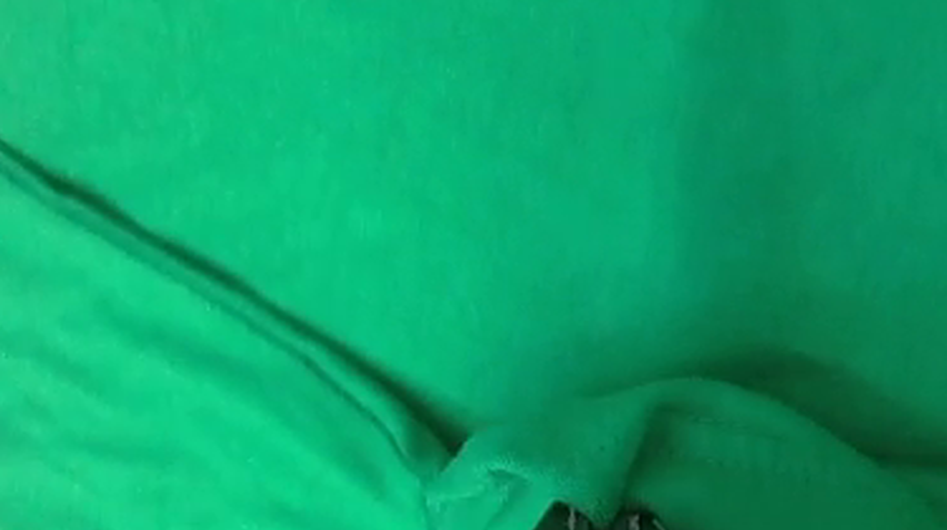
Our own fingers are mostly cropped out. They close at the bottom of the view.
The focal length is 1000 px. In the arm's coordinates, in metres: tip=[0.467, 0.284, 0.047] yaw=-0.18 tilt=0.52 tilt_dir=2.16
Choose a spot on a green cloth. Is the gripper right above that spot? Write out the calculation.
Green cloth: at (316, 177)
Where the gripper would land: (638, 458)
Gap right in the image ≈ -0.064 m
Gap up in the image ≈ 0.036 m
Image right, in the arm's axes = (cos(yaw), sin(yaw)) = (cos(-0.18), sin(-0.18)) = (0.984, -0.179)
Image up, in the arm's axes = (-sin(yaw), cos(yaw)) = (0.179, 0.984)
Move = gap right × image right + gap up × image up = -0.064 × (0.984, -0.179) + 0.036 × (0.179, 0.984) = (-0.057, 0.047) m
Goal = tip + move = (0.467, 0.284) + (-0.057, 0.047) = (0.410, 0.331) m
Length of the move = √((-0.057)² + 0.047²) = 0.074 m
Lined up (within 0.02 m)? 0.074 ≥ 0.02, so no
